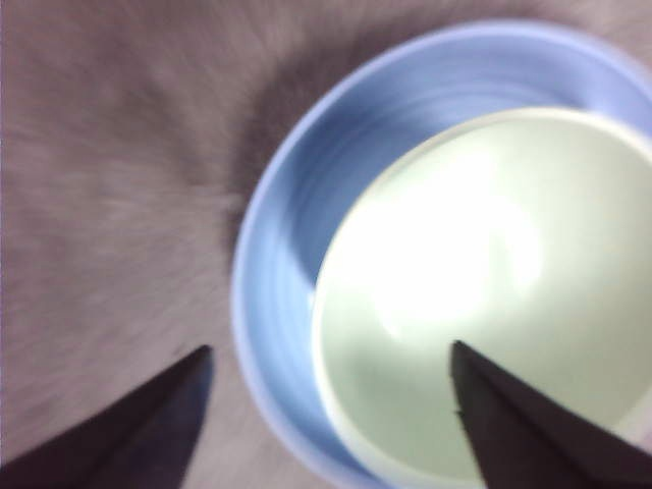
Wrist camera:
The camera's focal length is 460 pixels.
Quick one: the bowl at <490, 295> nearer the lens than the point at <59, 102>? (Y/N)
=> N.
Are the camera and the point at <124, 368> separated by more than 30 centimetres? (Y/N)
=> N.
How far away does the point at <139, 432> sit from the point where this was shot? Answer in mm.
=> Estimated at 85 millimetres.
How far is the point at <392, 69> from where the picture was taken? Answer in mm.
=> Approximately 167 millimetres.
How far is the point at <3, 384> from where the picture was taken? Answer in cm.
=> Around 19.6 centimetres.
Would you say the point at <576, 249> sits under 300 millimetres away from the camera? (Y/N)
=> Y.
